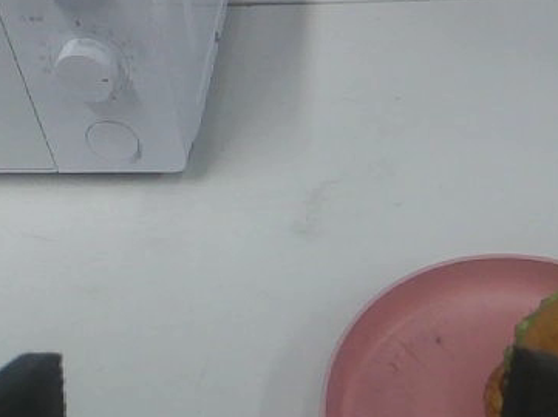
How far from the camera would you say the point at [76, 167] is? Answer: 54.5 centimeters
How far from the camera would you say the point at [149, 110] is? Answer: 50.2 centimeters
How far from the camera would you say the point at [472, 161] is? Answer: 55.2 centimeters
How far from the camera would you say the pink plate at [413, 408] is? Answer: 41.5 centimeters
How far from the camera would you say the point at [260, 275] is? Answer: 49.0 centimeters
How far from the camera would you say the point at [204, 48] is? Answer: 59.0 centimeters
